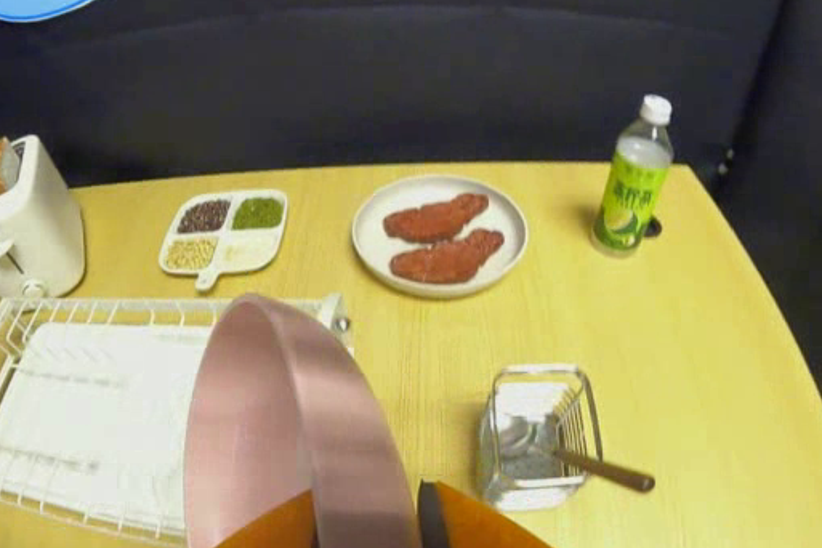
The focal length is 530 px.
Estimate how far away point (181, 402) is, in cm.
46.5
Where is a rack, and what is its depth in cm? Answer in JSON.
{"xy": [56, 439], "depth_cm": 43.3}
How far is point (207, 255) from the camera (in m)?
0.622
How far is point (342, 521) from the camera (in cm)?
9.7
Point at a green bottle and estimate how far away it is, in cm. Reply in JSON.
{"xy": [640, 167], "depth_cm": 49.4}
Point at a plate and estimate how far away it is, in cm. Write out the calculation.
Position in the image: (427, 188)
Opposite edges: (353, 237), (526, 237)
Size in the image = 526 - 353 = 173 px
Physical size: about 20.5 cm
Distance = focal length * physical size / size in the image = 530 * 20.5 / 173 = 62.8 cm
